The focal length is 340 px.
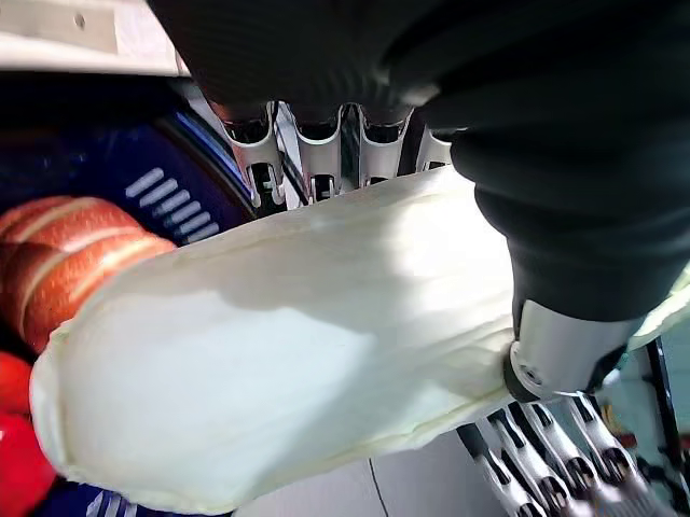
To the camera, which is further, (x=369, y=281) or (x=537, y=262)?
(x=369, y=281)

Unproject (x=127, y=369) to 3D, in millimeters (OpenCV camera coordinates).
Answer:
(-71, 29, 107)

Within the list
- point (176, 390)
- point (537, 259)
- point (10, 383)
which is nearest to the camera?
point (537, 259)

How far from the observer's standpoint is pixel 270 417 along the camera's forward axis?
10.8cm

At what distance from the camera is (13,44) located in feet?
0.493

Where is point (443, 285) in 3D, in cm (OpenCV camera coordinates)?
(3.2, 0.3, 11.7)

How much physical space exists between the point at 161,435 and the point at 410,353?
0.083m

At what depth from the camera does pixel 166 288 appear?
0.114 m

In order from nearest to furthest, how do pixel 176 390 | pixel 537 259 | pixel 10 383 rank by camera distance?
1. pixel 537 259
2. pixel 176 390
3. pixel 10 383

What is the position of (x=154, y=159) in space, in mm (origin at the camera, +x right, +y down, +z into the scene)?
(-185, -112, 319)

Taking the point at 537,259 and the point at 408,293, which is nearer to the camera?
the point at 537,259

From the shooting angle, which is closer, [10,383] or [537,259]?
[537,259]

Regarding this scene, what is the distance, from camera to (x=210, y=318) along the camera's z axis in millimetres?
110

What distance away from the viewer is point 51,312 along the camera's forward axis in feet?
0.832

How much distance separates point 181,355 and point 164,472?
0.120 feet

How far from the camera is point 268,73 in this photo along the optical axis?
0.070 metres

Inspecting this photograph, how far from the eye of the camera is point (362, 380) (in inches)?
4.39

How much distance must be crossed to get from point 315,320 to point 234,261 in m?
0.035

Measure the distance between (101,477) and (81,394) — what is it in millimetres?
28

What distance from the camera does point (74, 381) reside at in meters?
0.111

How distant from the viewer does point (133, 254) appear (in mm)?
283

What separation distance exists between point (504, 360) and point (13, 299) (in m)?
0.343

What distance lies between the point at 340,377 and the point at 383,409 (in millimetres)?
19
